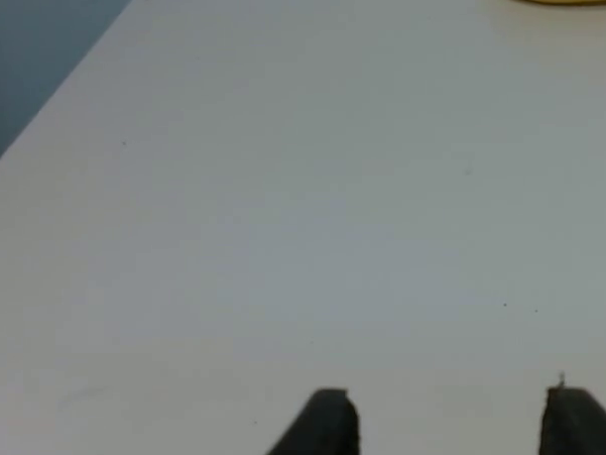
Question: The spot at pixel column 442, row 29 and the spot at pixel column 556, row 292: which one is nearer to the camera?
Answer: the spot at pixel column 556, row 292

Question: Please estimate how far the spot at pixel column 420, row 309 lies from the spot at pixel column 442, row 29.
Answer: 0.208 m

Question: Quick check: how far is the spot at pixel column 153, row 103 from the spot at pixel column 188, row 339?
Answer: 0.172 m

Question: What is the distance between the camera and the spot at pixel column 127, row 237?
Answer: 0.394 m

